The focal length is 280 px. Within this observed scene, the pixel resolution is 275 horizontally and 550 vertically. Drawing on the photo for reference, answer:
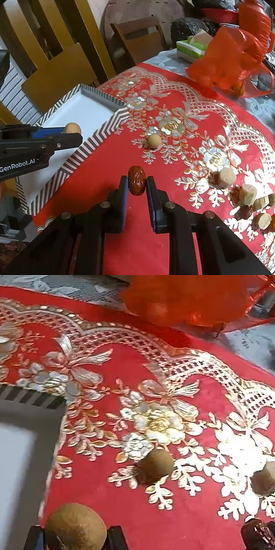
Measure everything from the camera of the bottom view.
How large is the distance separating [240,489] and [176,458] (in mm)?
76

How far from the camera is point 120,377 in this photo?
0.976 feet

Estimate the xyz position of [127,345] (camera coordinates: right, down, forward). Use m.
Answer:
(-0.011, -0.081, 0.331)

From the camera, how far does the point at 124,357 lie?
0.32 meters

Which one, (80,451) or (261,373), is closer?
(80,451)

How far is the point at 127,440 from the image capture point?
0.832 ft

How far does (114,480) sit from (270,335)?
0.46 m

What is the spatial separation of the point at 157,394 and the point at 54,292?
0.744ft

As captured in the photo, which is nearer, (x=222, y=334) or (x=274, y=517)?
(x=274, y=517)

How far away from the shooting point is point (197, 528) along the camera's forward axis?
0.735ft

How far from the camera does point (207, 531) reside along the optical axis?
22.5 centimetres

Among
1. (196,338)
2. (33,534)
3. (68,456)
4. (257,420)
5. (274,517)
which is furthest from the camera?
(196,338)

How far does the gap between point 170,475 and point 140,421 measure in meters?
0.06

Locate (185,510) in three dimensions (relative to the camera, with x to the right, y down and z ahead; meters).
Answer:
(0.044, 0.083, 0.230)

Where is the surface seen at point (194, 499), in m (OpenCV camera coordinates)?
(0.053, 0.076, 0.239)

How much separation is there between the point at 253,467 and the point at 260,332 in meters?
0.33

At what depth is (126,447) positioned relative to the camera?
0.25 meters

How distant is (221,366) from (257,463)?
0.456ft

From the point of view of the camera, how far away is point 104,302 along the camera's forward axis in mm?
391

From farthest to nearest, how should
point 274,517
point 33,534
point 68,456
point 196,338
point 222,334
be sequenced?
point 222,334 → point 196,338 → point 274,517 → point 68,456 → point 33,534

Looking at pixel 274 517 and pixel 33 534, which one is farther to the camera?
pixel 274 517

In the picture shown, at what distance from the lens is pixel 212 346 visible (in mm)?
387

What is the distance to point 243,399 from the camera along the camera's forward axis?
0.34 meters
